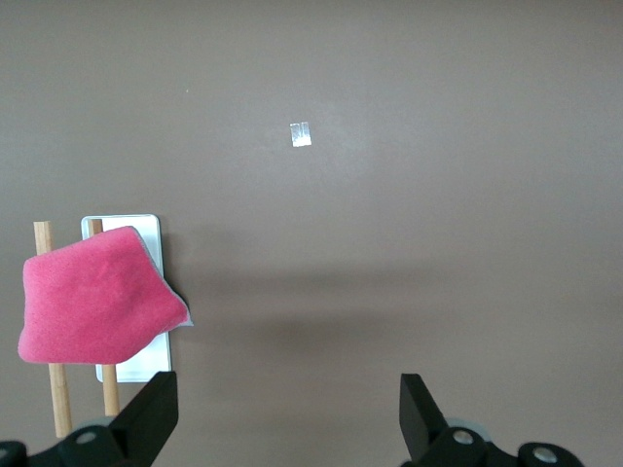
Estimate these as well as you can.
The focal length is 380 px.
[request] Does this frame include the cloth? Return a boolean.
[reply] True
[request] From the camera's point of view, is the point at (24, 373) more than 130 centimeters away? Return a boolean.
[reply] False
